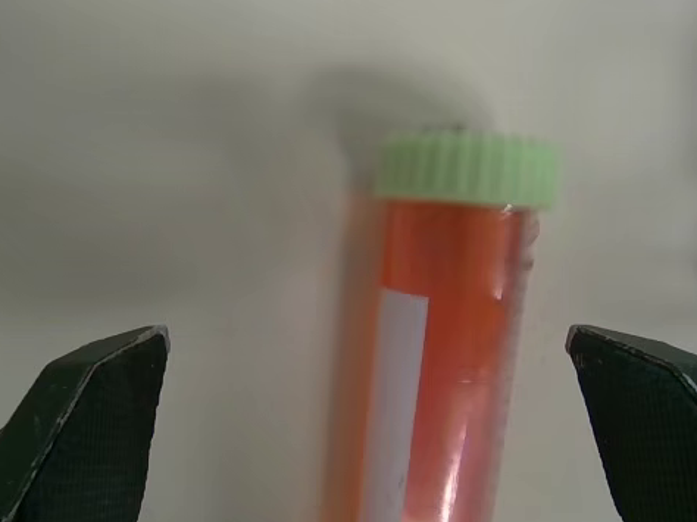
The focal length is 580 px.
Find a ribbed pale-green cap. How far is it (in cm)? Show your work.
Location: (468, 169)
Opposite edges: (382, 161), (557, 173)
Span in pixels = √((557 - 382)² + (173 - 161)²) = 175 px
Actual span ≈ 3.5 cm
Distance = focal length · actual span / span in pixels = 580 · 3.5 / 175 = 11.6 cm
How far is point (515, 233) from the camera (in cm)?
11.6
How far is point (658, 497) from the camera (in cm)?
7.5
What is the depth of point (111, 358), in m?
0.078
